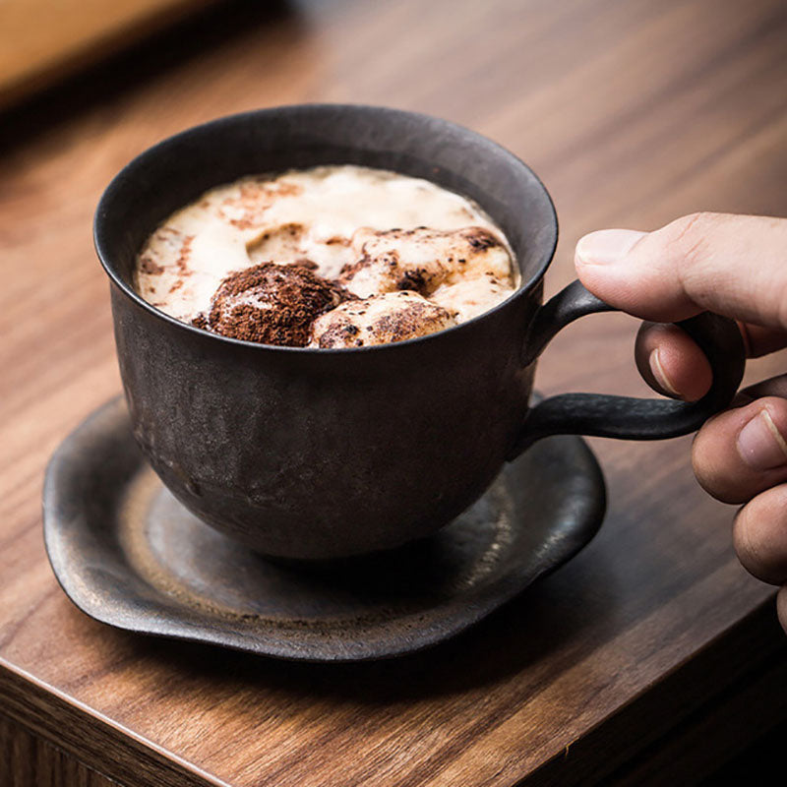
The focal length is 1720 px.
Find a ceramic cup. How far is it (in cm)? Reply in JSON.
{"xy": [360, 400], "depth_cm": 30.0}
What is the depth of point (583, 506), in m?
0.346
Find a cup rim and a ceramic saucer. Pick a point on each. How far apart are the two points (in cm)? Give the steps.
Cup rim: at (309, 350), depth ≈ 29.2 cm
Ceramic saucer: at (295, 599), depth ≈ 33.6 cm
Offset across the image ≈ 4.8 cm
Depth offset = 33.6 - 29.2 = 4.4 cm
Distance = √(offset across the image² + depth offset²) = √(4.8² + 4.4²) = 6.5 cm
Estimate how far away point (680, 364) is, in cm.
32.0
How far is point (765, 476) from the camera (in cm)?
32.9
